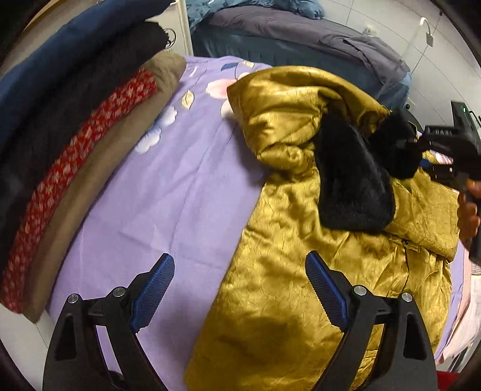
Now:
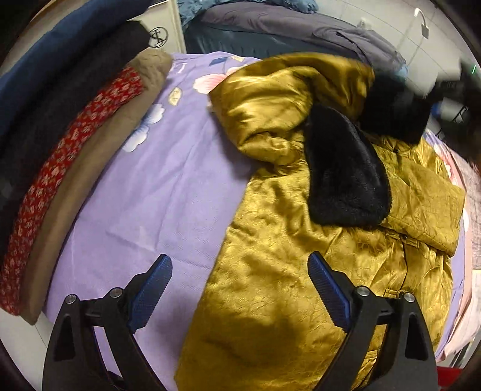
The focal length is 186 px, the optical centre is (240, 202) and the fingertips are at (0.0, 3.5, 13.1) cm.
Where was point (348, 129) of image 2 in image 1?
[357, 140]
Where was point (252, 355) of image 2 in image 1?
[264, 353]
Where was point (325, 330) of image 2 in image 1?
[332, 329]
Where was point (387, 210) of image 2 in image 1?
[391, 216]
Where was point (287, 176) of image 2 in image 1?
[300, 183]
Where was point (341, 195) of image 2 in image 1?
[349, 202]
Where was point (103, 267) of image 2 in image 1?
[113, 267]
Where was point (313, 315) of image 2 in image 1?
[322, 315]
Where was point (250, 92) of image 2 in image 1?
[272, 103]
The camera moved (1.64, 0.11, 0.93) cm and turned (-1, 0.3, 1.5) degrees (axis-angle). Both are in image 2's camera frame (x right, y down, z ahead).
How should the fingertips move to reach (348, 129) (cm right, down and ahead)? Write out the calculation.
Same point in image 1: (357, 140)
Lens distortion: too large to triangulate
Estimated depth ≈ 19.1 cm
Right of the camera ≈ 13.5 cm
Down from the camera ≈ -9.2 cm
Offset = (right, down, depth) − fingertips = (13.5, -9.2, 19.1) − (0.0, 3.5, 13.1) = (13.5, -12.7, 6.0) cm
Between the fingers? no
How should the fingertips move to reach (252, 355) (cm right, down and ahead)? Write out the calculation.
Same point in image 1: (264, 353)
Lens distortion: too large to triangulate
Estimated depth ≈ 13.9 cm
Right of the camera ≈ 1.2 cm
Down from the camera ≈ 15.3 cm
Offset = (right, down, depth) − fingertips = (1.2, 15.3, 13.9) − (0.0, 3.5, 13.1) = (1.2, 11.8, 0.8) cm
Between the fingers? no
